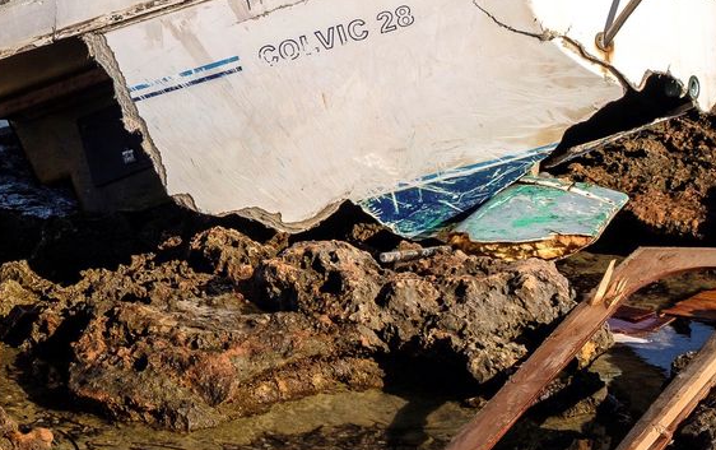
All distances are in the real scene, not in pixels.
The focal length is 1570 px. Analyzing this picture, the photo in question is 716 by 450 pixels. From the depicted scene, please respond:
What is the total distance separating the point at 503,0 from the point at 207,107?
136cm

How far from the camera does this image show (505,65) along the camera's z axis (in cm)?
691

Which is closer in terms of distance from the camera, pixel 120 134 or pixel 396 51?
pixel 396 51

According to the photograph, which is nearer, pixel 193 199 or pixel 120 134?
pixel 193 199

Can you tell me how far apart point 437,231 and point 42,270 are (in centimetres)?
192

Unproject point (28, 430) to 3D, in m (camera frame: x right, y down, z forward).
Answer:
(-1.22, 0.76, 5.77)

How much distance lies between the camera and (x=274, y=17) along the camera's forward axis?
265 inches

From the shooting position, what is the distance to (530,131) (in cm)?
711

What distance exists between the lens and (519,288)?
21.1 ft

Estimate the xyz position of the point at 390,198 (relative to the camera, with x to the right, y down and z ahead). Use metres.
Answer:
(0.14, -0.12, 7.11)

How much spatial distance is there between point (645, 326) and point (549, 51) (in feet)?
4.08

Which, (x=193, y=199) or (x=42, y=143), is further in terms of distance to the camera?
(x=42, y=143)

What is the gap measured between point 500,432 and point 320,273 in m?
1.39

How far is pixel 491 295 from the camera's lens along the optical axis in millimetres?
6359

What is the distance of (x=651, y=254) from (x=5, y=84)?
3354mm

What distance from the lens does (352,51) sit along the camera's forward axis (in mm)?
6817

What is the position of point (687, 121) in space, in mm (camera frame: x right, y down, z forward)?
(1706, -542, 8335)

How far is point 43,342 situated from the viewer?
6.51m

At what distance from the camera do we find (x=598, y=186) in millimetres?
7673

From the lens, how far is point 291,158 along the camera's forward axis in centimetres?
697

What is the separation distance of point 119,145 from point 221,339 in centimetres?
237
